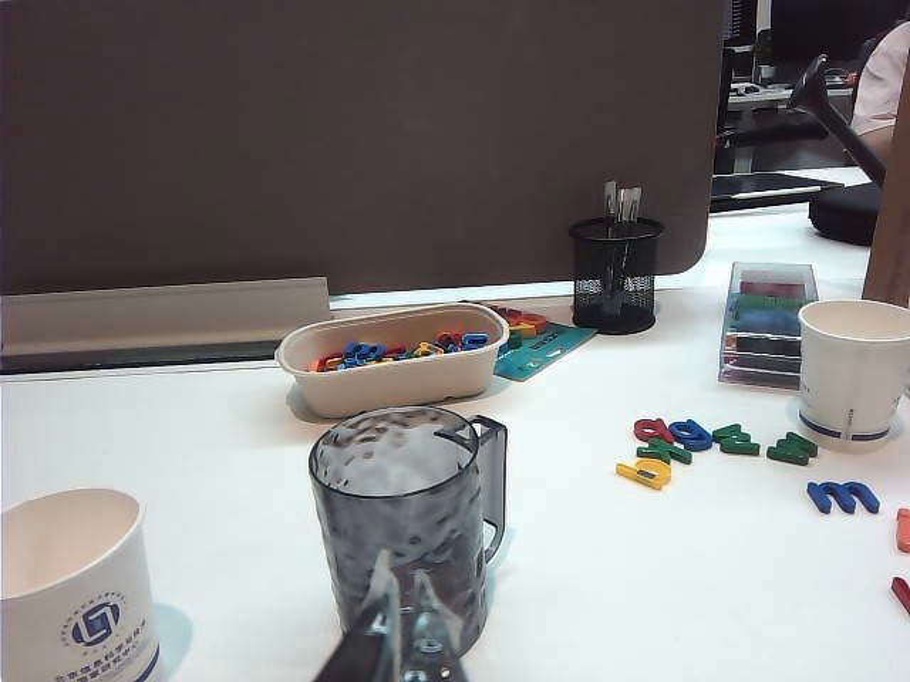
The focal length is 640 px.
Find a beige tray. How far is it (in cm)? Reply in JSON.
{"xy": [452, 375], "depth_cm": 50.9}
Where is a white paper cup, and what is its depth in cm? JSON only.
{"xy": [855, 368], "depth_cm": 40.0}
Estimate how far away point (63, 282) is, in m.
0.731
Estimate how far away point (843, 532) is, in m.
0.356
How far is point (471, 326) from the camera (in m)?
0.588
